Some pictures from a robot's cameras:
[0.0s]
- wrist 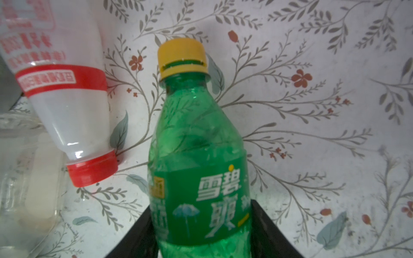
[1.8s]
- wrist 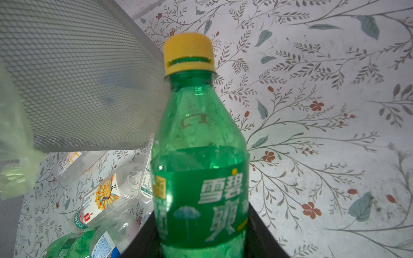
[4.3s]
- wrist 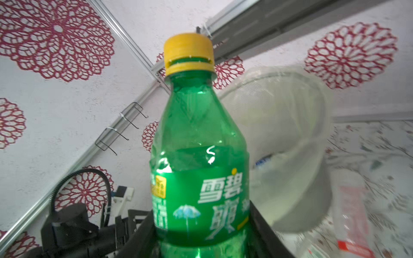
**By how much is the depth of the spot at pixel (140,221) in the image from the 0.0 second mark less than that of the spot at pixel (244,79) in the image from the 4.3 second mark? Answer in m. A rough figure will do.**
0.29

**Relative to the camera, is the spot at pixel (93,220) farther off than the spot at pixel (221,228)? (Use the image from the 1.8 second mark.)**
Yes

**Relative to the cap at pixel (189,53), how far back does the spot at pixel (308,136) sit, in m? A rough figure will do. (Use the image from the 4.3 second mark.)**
0.10

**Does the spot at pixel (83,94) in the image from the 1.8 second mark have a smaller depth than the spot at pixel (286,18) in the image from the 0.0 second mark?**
No

